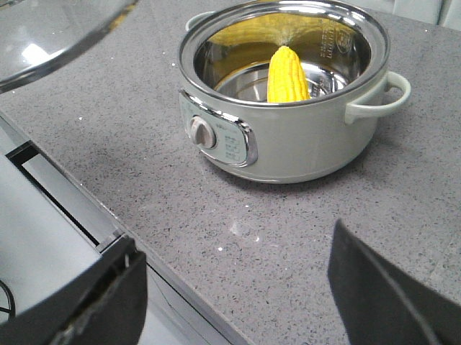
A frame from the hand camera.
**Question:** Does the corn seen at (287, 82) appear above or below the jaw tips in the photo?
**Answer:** above

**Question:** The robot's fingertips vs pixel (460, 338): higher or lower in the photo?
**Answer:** higher

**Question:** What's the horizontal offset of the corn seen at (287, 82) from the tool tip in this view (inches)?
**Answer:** 2.5 inches right

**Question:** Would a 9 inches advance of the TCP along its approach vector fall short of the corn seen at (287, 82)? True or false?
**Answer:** true

